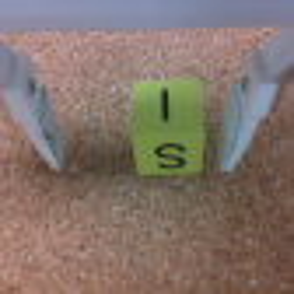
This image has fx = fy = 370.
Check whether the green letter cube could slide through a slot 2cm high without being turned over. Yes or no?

no

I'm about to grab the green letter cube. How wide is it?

3.3cm

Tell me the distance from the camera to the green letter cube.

16.4cm

